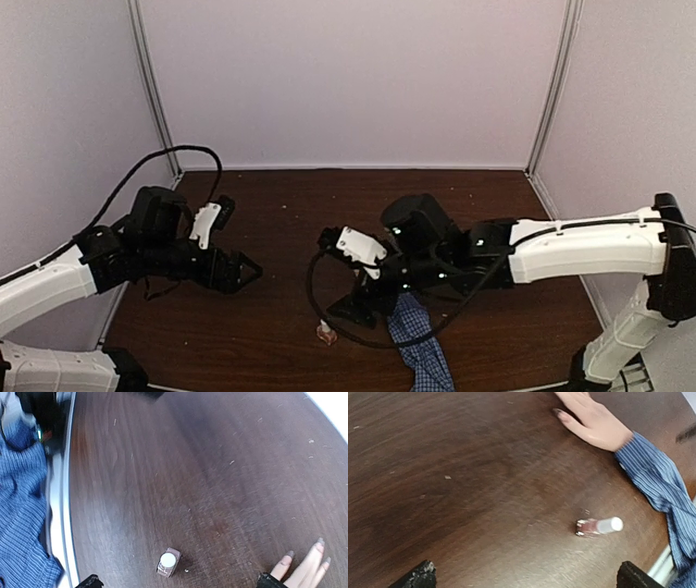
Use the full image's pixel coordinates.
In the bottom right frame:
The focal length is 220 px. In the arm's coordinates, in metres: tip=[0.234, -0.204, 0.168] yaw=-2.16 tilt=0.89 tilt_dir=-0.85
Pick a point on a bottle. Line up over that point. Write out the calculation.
Bottle: at (598, 526)
Spot straight below the gripper: (484, 563)
Gap right in the image ≈ 0.128 m
Gap up in the image ≈ 0.043 m
Image right, in the arm's axes = (cos(yaw), sin(yaw)) = (cos(-2.16), sin(-2.16)) = (-0.556, -0.831)
Image up, in the arm's axes = (-sin(yaw), cos(yaw)) = (0.831, -0.556)
Move = gap right · image right + gap up · image up = 0.128 · (-0.556, -0.831) + 0.043 · (0.831, -0.556) = (-0.035, -0.130) m
Goal = tip + move = (0.234, -0.204) + (-0.035, -0.130) = (0.199, -0.334) m
Distance to move = √((-0.035)² + (-0.130)²) = 0.135 m
Lined up to begin with (within 0.02 m)? 0.135 ≥ 0.02, so no
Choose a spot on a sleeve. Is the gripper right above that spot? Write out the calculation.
Sleeve: at (662, 476)
Spot straight below the gripper: (484, 563)
Gap right in the image ≈ 0.265 m
Gap up in the image ≈ 0.120 m
Image right, in the arm's axes = (cos(yaw), sin(yaw)) = (cos(-2.16), sin(-2.16)) = (-0.556, -0.831)
Image up, in the arm's axes = (-sin(yaw), cos(yaw)) = (0.831, -0.556)
Move = gap right · image right + gap up · image up = 0.265 · (-0.556, -0.831) + 0.120 · (0.831, -0.556) = (-0.048, -0.287) m
Goal = tip + move = (0.234, -0.204) + (-0.048, -0.287) = (0.186, -0.491) m
Distance to move = √((-0.048)² + (-0.287)²) = 0.291 m
Lined up (within 0.02 m)? 0.291 ≥ 0.02, so no
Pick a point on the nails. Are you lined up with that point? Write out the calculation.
Nails: at (557, 412)
Spot straight below the gripper: (484, 563)
Gap right in the image ≈ 0.100 m
Gap up in the image ≈ 0.229 m
Image right, in the arm's axes = (cos(yaw), sin(yaw)) = (cos(-2.16), sin(-2.16)) = (-0.556, -0.831)
Image up, in the arm's axes = (-sin(yaw), cos(yaw)) = (0.831, -0.556)
Move = gap right · image right + gap up · image up = 0.100 · (-0.556, -0.831) + 0.229 · (0.831, -0.556) = (0.135, -0.210) m
Goal = tip + move = (0.234, -0.204) + (0.135, -0.210) = (0.369, -0.414) m
Distance to move = √(0.135² + (-0.210)²) = 0.250 m
Lined up (within 0.02 m)? 0.250 ≥ 0.02, so no
